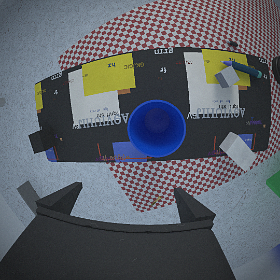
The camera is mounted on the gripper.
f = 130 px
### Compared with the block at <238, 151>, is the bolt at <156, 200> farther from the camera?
yes

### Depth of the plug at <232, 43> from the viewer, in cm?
20.1

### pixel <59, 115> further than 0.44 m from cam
no

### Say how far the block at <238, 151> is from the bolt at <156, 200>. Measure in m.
0.251

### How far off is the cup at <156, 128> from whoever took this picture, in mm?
291

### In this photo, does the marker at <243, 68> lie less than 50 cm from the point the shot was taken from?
yes

